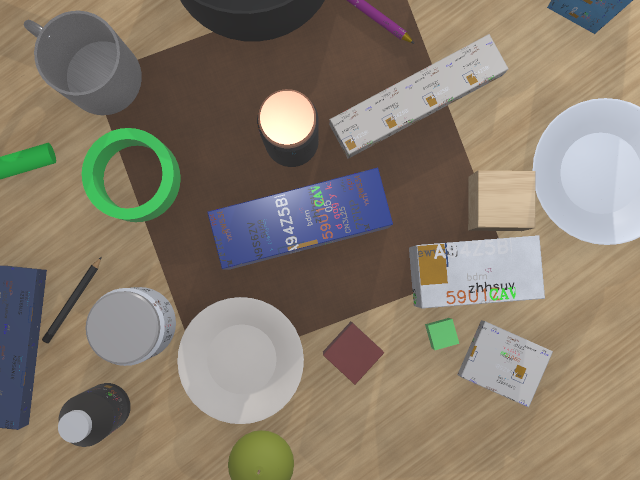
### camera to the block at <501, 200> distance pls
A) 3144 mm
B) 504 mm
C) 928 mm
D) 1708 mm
C

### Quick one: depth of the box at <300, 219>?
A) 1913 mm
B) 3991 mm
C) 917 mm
C

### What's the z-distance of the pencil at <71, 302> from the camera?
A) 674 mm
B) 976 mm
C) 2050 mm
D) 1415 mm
B

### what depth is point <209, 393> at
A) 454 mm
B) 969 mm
B

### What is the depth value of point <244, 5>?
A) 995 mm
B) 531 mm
A

